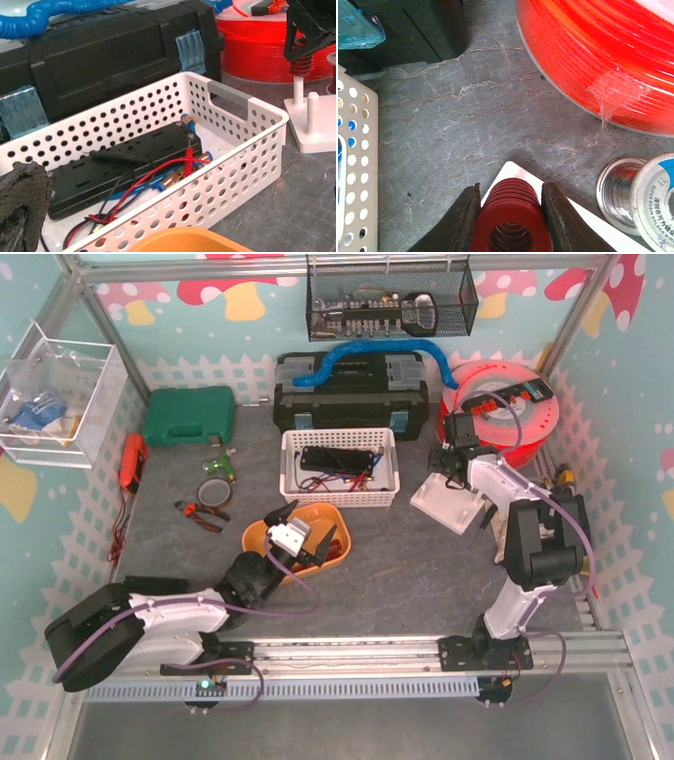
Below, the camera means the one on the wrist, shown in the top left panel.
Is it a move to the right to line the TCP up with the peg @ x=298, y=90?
yes
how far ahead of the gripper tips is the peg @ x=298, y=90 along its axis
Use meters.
0.354
